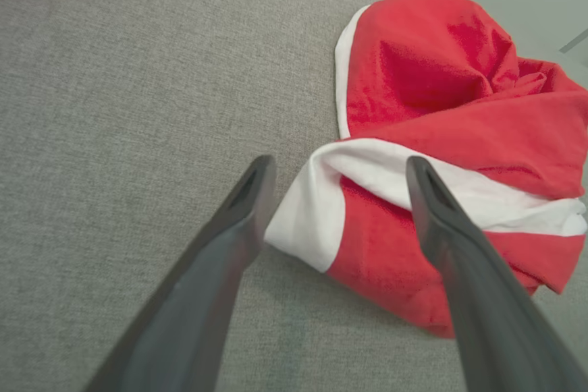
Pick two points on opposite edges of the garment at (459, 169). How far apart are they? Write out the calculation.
True span ~ 14.7 cm
Edges: (337, 124), (583, 216)
Span in pixels = sqrt((583 - 337)**2 + (216 - 124)**2) = 263 px
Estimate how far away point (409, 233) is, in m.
0.137
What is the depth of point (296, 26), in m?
0.213
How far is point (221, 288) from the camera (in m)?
0.066
